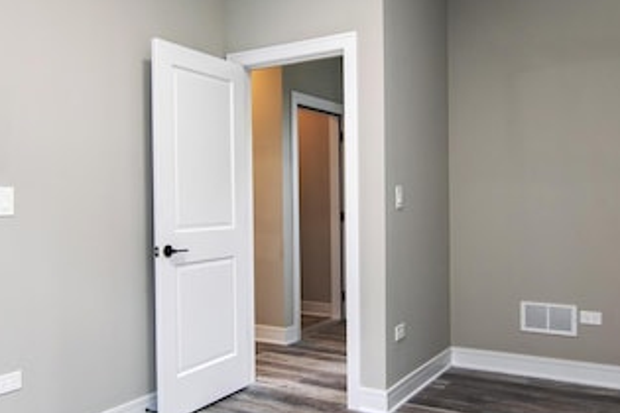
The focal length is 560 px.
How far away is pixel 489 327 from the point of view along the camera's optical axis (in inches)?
155

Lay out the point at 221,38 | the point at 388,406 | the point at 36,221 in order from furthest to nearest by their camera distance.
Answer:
the point at 221,38
the point at 388,406
the point at 36,221

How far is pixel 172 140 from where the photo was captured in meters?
3.15

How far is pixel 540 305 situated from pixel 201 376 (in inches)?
90.1

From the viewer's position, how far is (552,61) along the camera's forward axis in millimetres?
3724

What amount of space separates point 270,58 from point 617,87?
2207 millimetres

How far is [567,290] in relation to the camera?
3.67 metres

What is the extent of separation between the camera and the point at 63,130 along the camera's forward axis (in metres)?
2.77

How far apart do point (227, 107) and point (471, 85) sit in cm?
177

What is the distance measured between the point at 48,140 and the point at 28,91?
0.76 ft

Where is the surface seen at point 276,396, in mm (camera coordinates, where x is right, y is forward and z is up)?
(-204, 3511, -1205)

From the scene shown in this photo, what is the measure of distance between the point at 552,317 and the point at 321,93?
116 inches

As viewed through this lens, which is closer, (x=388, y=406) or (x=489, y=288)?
(x=388, y=406)

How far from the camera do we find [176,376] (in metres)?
3.11

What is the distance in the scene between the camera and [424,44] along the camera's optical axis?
146 inches

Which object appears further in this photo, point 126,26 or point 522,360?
point 522,360

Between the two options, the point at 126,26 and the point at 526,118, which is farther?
the point at 526,118

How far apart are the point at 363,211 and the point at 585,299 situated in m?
1.67

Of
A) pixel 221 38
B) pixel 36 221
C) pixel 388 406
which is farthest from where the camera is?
pixel 221 38

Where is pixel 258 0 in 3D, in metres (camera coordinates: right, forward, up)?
(-0.31, 3.61, 1.30)

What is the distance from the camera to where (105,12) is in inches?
117

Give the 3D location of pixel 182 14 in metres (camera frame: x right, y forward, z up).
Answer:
(-0.76, 3.44, 1.15)

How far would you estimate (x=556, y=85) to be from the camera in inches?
146
